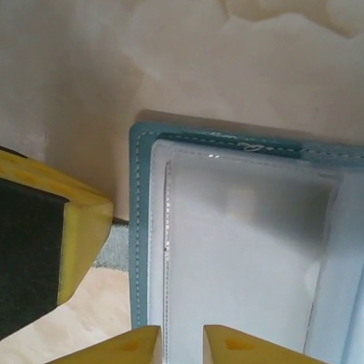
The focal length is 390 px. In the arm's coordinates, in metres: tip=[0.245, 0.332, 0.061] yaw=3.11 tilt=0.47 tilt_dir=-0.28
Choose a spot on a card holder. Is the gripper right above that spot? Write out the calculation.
Card holder: at (308, 272)
Going straight down, the gripper lands at: (244, 257)
Gap right in the picture ≈ 0.022 m
Gap up in the picture ≈ 0.000 m
Picture right, in the arm's axes = (cos(yaw), sin(yaw)) = (cos(3.11), sin(3.11)) = (-1.000, 0.032)
Picture up, in the arm's axes = (-sin(yaw), cos(yaw)) = (-0.032, -1.000)
Move = gap right · picture right + gap up · picture up = 0.022 · (-1.000, 0.032) + 0.000 · (-0.032, -1.000) = (-0.022, 0.001) m
Target = tip + move = (0.245, 0.332) + (-0.022, 0.001) = (0.223, 0.333) m
Length of the move = √((-0.022)² + 0.001²) = 0.022 m
Lined up (within 0.02 m)? 0.022 ≥ 0.02, so no
